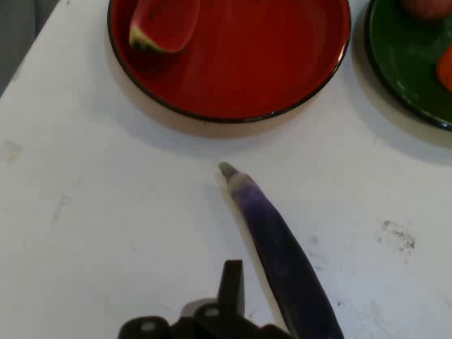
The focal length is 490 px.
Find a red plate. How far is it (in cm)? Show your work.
Position in the image: (243, 113)
Endpoints: (117, 57), (342, 57)
Span in the image = 342 − 117 = 225 px
True span ≈ 21.9 cm
Distance from the camera = focal length × true span ÷ span in the image = 490 × 21.9 ÷ 225 = 47.7 cm
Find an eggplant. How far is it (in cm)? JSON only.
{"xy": [281, 252], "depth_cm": 42.8}
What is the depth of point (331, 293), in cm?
44.4
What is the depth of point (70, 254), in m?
0.445
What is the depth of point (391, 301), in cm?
44.4
